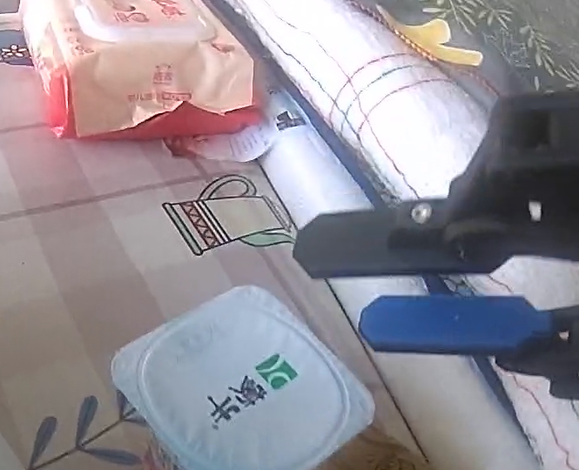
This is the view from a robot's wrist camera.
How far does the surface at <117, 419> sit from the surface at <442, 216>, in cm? 14.0 cm or so.
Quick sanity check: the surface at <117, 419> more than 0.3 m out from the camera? no
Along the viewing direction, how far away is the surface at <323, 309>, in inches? Somewhere near 11.5 in.
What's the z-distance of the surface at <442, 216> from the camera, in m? It's 0.156 m away.
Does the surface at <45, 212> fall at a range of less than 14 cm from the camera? no
